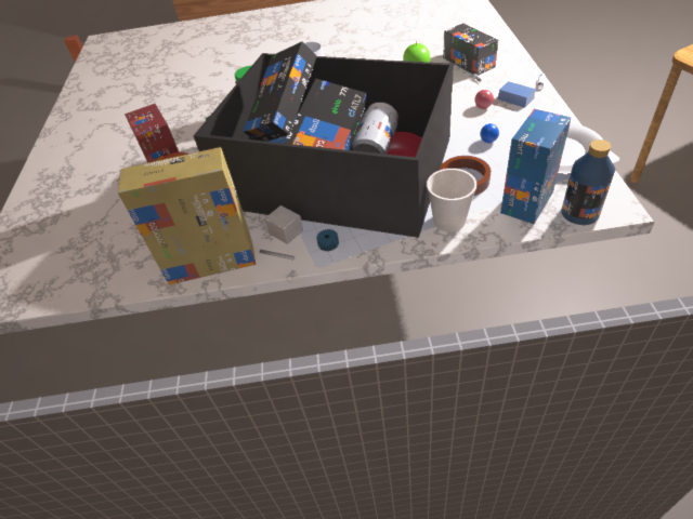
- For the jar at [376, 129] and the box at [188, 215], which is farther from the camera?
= jar
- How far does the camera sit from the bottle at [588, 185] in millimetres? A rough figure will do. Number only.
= 852
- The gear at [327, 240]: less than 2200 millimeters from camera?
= Yes.
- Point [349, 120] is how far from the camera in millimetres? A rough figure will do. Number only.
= 950
